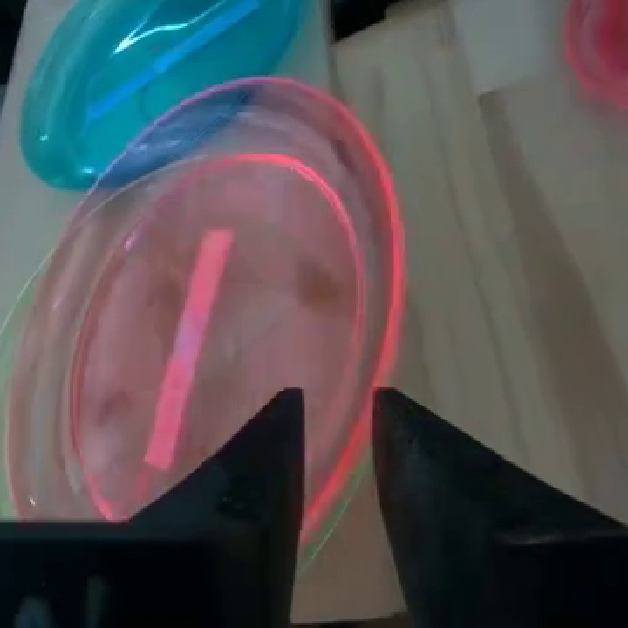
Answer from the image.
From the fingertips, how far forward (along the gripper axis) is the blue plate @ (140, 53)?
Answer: approximately 19.7 cm
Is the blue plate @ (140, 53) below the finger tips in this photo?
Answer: no
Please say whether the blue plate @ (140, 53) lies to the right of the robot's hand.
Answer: no
